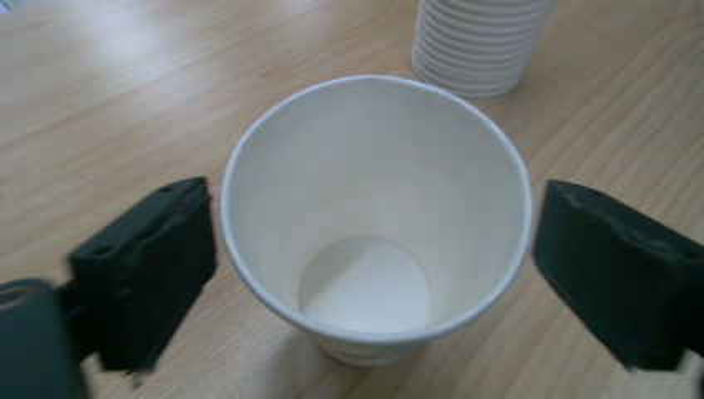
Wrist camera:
If I'm looking through this camera, how far away is the surface at column 616, row 325?
Options: 66 millimetres | 95 millimetres
Answer: 66 millimetres
how much behind the surface at column 377, row 130 is the surface at column 369, row 291
Options: 13 millimetres | 49 millimetres | 32 millimetres | 21 millimetres
Answer: 32 millimetres
Let me know the depth of the surface at column 108, row 266.
Options: 27 millimetres | 12 millimetres | 58 millimetres
Answer: 58 millimetres
How far away from the viewer does the surface at column 402, row 172 sit?
Options: 128 millimetres | 59 millimetres
Answer: 128 millimetres
Could you estimate how much farther the surface at column 435, row 354 is from the camera than the surface at column 562, row 285?
Options: 209 millimetres | 29 millimetres | 108 millimetres | 56 millimetres
Answer: 56 millimetres
